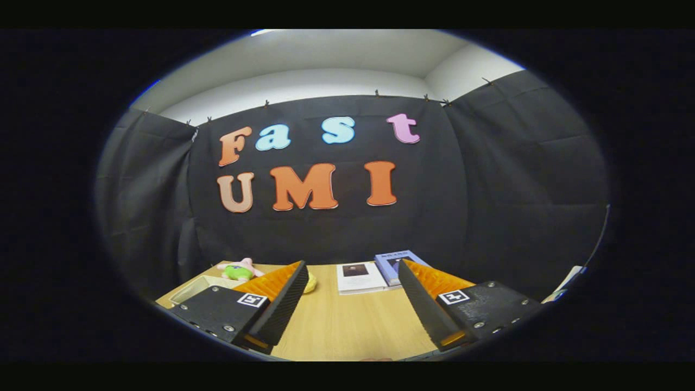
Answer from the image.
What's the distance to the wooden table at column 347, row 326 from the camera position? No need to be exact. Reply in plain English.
From the viewpoint of this photo, the wooden table at column 347, row 326 is 40 centimetres away.

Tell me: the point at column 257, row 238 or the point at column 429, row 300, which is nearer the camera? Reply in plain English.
From the camera's viewpoint, the closer of the point at column 257, row 238 and the point at column 429, row 300 is the point at column 429, row 300.

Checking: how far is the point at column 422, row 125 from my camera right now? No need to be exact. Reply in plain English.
The range from the camera to the point at column 422, row 125 is 95 centimetres.

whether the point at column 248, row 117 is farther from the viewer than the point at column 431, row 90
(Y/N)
N

